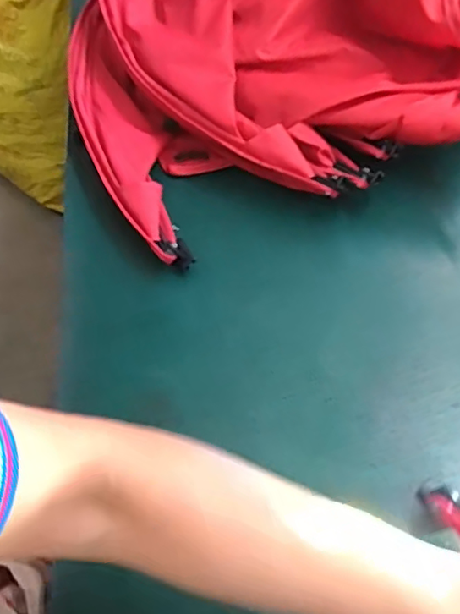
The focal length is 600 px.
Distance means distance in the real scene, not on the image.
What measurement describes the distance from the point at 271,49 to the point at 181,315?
1.080 feet

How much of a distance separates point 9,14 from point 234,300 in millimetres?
1201

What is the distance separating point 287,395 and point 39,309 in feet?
3.92

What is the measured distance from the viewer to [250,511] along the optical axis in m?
0.34

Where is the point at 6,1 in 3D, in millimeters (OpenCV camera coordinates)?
(-528, -722, 1384)

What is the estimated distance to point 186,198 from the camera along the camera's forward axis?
65.8cm

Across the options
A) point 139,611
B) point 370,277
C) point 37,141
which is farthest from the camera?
point 37,141

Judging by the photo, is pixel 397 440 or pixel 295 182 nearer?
pixel 397 440

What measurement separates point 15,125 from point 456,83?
1210 mm

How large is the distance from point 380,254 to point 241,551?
349mm

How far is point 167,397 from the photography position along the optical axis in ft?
1.75

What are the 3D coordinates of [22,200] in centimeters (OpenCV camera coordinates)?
(-57.0, -29.6, 164.4)

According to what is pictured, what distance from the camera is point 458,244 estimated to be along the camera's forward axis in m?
0.60

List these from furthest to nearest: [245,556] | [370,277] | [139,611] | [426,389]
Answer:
[370,277] → [426,389] → [139,611] → [245,556]

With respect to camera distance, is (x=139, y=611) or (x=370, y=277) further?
(x=370, y=277)

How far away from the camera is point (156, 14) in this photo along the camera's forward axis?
2.354 ft

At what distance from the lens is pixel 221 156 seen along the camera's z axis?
0.67 meters

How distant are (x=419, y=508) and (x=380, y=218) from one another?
0.29 metres

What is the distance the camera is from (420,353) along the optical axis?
529mm

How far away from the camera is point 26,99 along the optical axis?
4.757 ft

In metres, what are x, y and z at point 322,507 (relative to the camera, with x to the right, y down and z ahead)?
(0.053, 0.114, 0.351)

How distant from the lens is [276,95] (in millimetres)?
627

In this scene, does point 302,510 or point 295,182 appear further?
point 295,182
